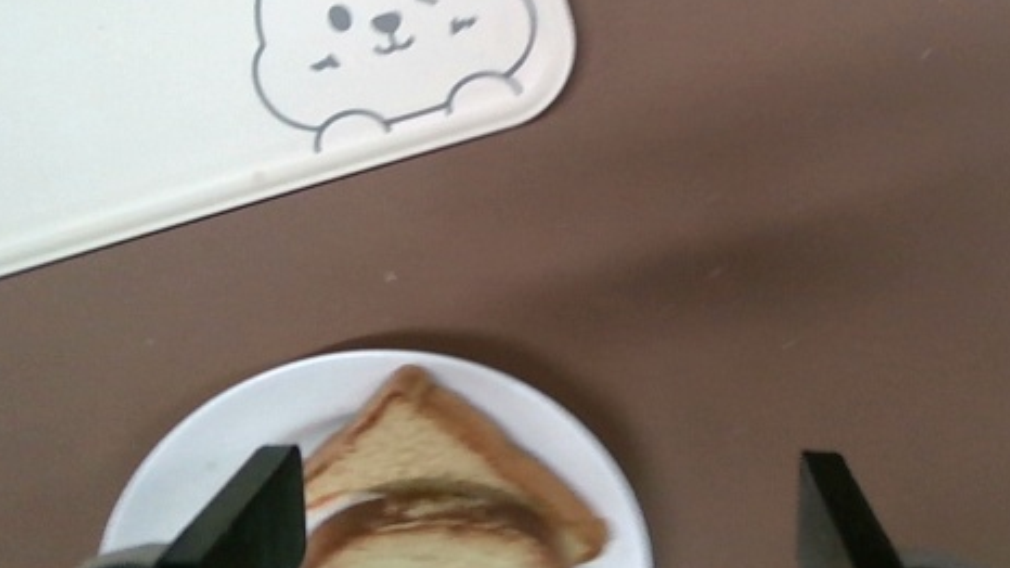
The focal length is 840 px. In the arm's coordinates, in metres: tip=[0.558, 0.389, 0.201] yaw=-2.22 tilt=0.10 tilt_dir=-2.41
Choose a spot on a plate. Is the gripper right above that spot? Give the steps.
Plate: pixel (623, 556)
Where the gripper would land: (540, 241)
Offset right in the picture ≈ 0.032 m
Offset up in the picture ≈ -0.134 m
Picture right, in the arm's axes = (cos(yaw), sin(yaw)) = (cos(-2.22), sin(-2.22)) = (-0.605, -0.797)
Picture up, in the arm's axes = (-sin(yaw), cos(yaw)) = (0.797, -0.605)
Move = offset right · picture right + offset up · picture up = 0.032 · (-0.605, -0.797) + (-0.134) · (0.797, -0.605) = (-0.126, 0.056) m
Goal = tip + move = (0.558, 0.389) + (-0.126, 0.056) = (0.432, 0.445) m
Length of the move = √((-0.126)² + 0.056²) = 0.138 m
Lined up (within 0.02 m)? 0.138 ≥ 0.02, so no
